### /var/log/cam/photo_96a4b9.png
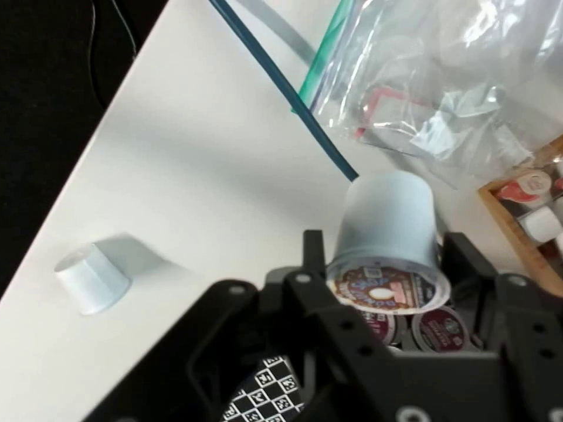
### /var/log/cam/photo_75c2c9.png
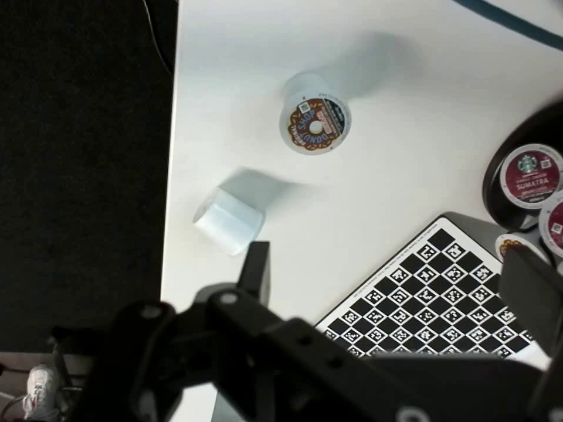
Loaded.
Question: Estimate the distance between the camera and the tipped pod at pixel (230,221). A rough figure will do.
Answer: 36 centimeters.

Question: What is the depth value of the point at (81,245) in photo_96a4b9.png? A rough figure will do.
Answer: 38 centimeters.

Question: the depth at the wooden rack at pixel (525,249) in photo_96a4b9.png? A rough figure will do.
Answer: 34 centimeters.

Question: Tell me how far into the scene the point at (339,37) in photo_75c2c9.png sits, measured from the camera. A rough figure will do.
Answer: 30 centimeters.

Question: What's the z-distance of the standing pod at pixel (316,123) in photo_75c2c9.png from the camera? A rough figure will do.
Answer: 29 centimeters.

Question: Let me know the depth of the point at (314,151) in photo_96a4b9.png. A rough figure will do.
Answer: 35 centimeters.

